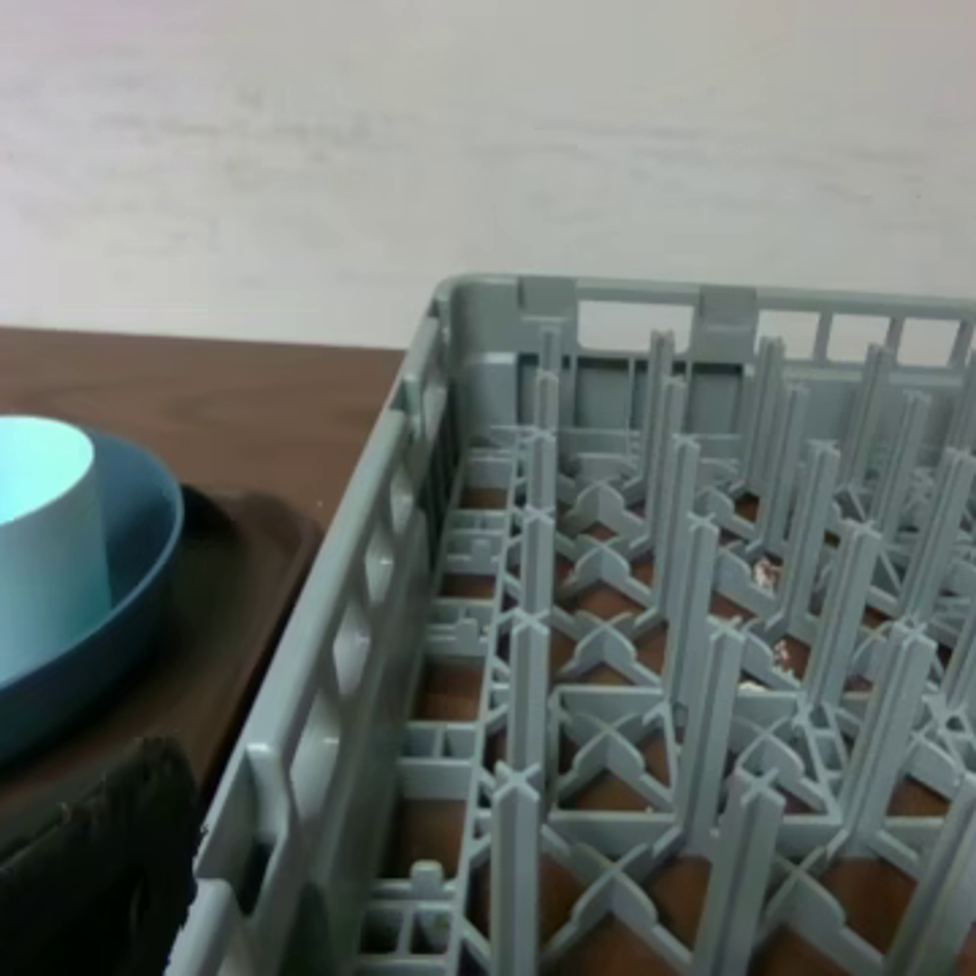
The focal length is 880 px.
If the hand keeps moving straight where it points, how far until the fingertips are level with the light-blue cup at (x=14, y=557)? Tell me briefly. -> 163 mm along the approach axis.
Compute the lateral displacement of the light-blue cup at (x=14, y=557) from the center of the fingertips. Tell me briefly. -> Maybe 186 mm left.
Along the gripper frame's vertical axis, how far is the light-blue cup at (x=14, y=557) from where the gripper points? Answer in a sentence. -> You'd move 61 mm down.
